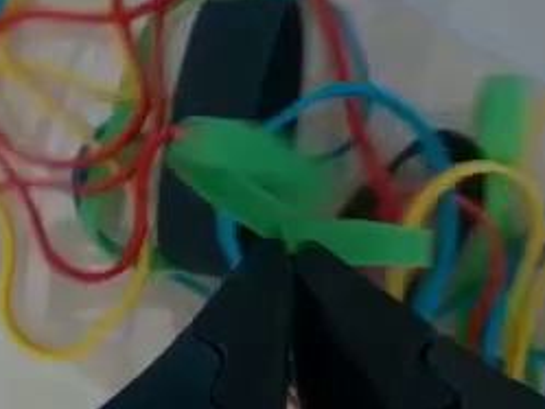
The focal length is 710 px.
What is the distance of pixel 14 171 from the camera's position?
0.16 metres

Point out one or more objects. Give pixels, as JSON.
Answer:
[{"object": "green band", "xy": [246, 169]}]

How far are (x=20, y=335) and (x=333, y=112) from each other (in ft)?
0.29

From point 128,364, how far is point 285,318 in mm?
94

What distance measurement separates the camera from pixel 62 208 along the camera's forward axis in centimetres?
16.2

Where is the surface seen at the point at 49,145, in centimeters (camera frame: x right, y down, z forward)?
(-5.3, -1.4, 16.1)

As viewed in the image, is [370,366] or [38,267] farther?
[38,267]

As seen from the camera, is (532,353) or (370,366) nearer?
(370,366)

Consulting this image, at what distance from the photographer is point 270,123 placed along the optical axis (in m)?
0.13

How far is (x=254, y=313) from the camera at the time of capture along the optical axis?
80 mm

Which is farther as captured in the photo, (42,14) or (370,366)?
(42,14)

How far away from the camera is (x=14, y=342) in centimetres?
16.4

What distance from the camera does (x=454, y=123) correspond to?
16.7 centimetres

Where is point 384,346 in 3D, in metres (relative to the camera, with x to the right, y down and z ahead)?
(0.011, 0.014, 0.073)

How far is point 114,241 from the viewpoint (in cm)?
15.9

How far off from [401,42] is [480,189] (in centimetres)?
4.2

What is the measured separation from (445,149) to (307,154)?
0.03 metres

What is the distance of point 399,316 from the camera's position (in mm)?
81
